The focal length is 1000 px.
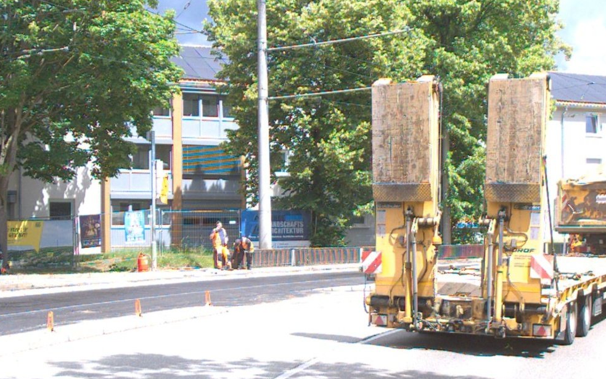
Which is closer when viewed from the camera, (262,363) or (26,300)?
(262,363)

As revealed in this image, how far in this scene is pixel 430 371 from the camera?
1138 centimetres

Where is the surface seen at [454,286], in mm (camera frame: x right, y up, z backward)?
(2048, -1260, -13485)

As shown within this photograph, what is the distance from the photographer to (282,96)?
42391 mm

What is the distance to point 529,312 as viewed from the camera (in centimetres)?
1248

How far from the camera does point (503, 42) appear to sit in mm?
45469

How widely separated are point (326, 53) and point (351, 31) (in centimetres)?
241

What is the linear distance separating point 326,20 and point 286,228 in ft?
28.8

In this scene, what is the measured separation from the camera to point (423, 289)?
1300cm

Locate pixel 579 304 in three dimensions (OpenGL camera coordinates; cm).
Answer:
(420, -167, -1519)

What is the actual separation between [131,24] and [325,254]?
12910 millimetres

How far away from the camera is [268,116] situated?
137 feet

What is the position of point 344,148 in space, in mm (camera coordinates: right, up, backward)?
(1697, 1557, -40377)

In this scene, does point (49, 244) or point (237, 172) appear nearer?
point (49, 244)

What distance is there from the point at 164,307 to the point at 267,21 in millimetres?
24828

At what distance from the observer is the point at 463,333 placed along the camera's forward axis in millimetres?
12939

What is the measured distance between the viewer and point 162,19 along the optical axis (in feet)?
109

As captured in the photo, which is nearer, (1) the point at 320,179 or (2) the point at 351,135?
(2) the point at 351,135

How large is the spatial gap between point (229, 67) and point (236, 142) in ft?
13.8

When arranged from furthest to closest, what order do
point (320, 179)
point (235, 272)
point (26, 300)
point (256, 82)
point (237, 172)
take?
point (237, 172)
point (320, 179)
point (256, 82)
point (235, 272)
point (26, 300)

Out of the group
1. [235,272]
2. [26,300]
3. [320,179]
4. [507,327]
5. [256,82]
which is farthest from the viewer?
[320,179]

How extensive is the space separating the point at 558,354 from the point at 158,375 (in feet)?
17.7

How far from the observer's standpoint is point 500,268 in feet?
41.1
